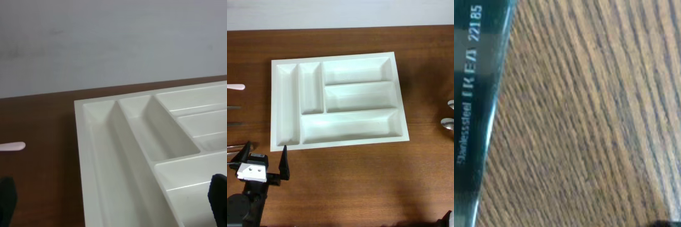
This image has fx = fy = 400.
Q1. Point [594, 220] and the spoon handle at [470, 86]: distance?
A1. 4.6 cm

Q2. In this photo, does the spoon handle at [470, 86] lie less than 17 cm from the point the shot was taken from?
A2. yes

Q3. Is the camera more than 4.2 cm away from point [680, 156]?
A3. yes

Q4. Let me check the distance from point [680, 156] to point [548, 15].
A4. 4.5 cm

